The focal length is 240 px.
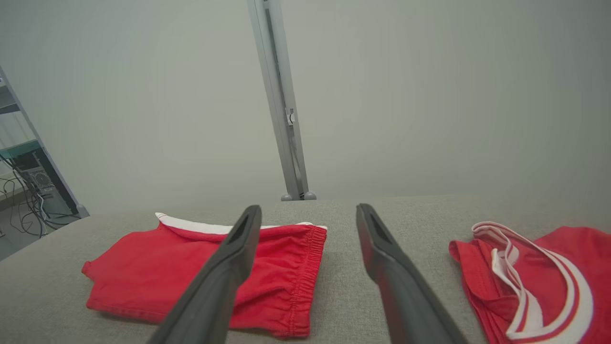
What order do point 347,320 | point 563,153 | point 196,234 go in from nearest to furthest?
1. point 347,320
2. point 196,234
3. point 563,153

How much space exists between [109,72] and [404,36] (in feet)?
2.719

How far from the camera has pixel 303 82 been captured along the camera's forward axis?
61.1cm

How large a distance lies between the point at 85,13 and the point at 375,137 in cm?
87.8

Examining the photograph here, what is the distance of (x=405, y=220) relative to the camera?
1.112 feet

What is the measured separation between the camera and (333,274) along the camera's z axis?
25.9cm

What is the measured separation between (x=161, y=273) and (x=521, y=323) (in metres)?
0.344

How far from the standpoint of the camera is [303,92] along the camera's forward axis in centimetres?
62.2

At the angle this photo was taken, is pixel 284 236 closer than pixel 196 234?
Yes

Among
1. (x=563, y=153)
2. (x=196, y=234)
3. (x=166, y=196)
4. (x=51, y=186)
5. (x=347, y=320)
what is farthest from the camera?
(x=51, y=186)

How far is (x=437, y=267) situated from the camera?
249mm

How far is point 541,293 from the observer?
0.189 meters

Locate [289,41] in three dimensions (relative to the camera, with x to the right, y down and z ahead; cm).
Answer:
(-4.2, -36.8, 57.5)

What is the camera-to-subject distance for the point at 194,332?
0.190 feet

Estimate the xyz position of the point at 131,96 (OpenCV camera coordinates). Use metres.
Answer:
(-0.535, -0.292, 0.710)

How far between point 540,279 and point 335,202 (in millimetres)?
281

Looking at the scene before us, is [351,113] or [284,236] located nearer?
[284,236]

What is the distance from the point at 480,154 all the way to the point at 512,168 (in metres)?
0.092

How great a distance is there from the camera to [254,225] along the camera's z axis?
9.4 cm

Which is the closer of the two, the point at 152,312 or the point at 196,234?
the point at 152,312

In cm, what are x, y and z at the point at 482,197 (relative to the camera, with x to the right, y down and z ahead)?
(28.7, 1.0, 37.9)

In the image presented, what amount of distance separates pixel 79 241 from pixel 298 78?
59.0 centimetres

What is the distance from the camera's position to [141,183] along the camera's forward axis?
34.06 inches
